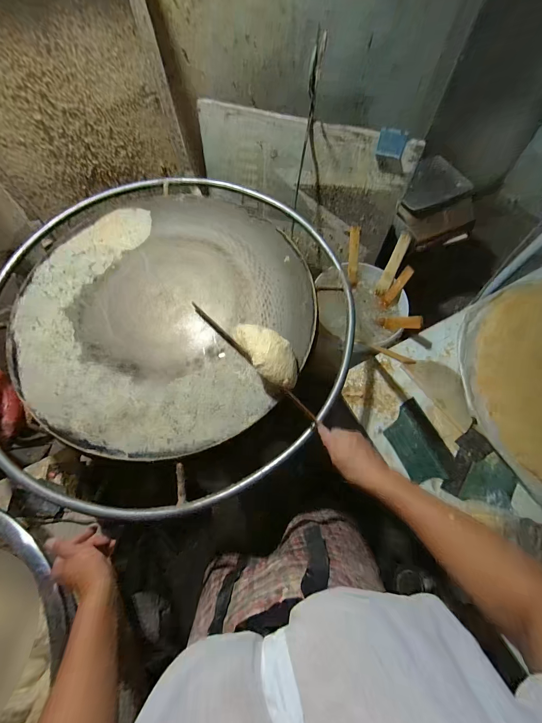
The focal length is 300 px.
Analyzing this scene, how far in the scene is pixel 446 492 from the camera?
0.68m

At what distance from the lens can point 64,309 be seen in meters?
0.64

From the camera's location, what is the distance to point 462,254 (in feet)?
4.40

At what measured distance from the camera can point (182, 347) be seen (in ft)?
1.97

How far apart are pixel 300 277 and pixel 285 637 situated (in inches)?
23.73

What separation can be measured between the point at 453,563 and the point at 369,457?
0.16 metres

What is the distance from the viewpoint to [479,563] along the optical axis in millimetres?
327

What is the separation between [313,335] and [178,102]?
0.75 meters

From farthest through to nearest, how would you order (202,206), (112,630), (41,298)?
(202,206), (41,298), (112,630)

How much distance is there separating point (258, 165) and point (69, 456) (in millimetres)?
945

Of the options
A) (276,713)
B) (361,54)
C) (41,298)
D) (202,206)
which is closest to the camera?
(276,713)

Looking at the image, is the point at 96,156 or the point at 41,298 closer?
the point at 41,298

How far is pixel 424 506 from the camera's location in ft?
1.28

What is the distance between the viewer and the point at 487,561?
1.058 feet

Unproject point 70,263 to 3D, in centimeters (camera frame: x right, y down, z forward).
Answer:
(-45.6, -22.3, 68.1)

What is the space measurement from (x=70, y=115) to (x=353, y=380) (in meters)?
0.96

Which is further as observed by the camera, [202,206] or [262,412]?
[202,206]

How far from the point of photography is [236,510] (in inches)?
46.86

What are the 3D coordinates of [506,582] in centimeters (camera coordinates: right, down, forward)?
(24.1, 22.5, 30.5)

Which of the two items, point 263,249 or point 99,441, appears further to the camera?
point 263,249

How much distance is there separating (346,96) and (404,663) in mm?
1446

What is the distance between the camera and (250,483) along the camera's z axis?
534 mm

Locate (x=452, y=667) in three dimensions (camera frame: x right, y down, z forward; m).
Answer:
(0.130, 0.219, 0.213)
